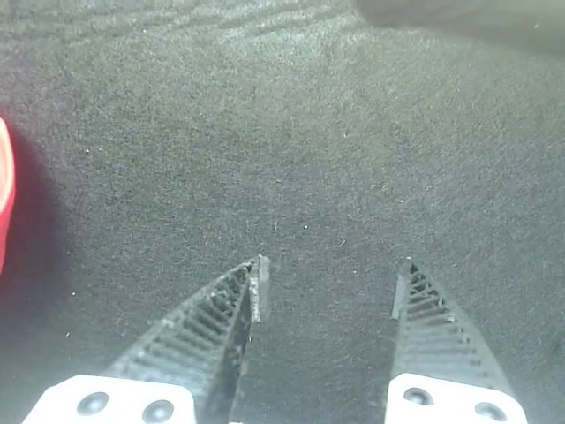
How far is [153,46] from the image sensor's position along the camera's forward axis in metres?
0.180

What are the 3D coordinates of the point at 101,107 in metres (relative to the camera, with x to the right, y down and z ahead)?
(-0.087, -0.048, 0.185)

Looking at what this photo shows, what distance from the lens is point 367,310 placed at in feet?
0.688

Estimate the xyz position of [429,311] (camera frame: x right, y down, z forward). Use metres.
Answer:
(0.036, 0.026, 0.105)

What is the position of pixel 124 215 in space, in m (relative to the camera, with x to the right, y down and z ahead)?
(-0.081, 0.002, 0.195)

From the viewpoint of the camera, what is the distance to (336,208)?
19.9 cm

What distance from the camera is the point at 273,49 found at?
183 mm

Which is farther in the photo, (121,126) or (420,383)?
(121,126)

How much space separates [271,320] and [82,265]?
0.098 m

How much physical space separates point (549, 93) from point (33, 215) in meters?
0.255

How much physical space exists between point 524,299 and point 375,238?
88 mm

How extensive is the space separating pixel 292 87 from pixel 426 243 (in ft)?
0.336

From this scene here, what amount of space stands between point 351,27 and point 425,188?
8.4 cm

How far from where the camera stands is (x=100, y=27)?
0.178 m

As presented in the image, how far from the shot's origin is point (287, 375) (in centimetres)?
21.5

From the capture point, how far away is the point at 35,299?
201mm

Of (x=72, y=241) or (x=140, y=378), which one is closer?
(x=140, y=378)

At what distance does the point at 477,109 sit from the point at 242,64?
0.114 meters

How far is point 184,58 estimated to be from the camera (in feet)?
0.597

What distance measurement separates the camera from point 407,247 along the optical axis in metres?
0.204

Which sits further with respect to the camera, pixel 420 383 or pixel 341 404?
pixel 341 404
